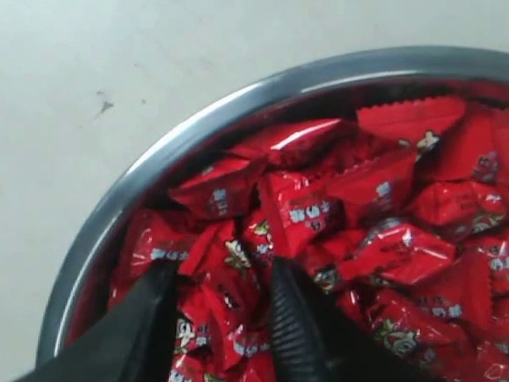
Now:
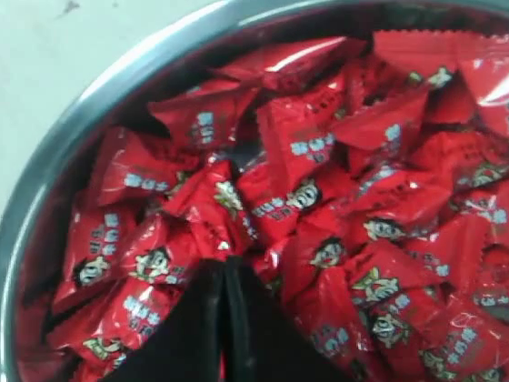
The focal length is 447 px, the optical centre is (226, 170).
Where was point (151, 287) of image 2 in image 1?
[184, 355]
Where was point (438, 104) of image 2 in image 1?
[438, 161]
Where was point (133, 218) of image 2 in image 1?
hidden
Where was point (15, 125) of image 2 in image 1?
[62, 210]
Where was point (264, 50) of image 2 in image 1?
[269, 131]
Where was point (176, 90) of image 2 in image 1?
[191, 173]
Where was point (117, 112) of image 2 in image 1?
[141, 196]
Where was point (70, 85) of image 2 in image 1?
[106, 172]
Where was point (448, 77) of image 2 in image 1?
[436, 139]
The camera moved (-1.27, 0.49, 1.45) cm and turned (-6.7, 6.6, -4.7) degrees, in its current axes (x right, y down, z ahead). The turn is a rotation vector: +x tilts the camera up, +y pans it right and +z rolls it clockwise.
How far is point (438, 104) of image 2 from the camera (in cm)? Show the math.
In image 1: (438, 161)
Lens distortion: small
Without the rotation = (438, 161) rotated by (6.7, -6.6, 4.7) degrees = (381, 125)
Disparity in x = 381 - 438 = -57 px
Pixels from centre = 381 - 226 = 155 px
Depth = (focal length * move right - pixels from centre * move ahead) / disparity = (447 * (-1.27) - 155 * 1.45) / (-57) = (-567.69 - 224.75) / (-57) = -792.44 / (-57) = 13.9 cm
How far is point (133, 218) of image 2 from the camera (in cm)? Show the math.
In image 1: hidden, so can't triangulate
Depth by eye ~ 14.8 cm
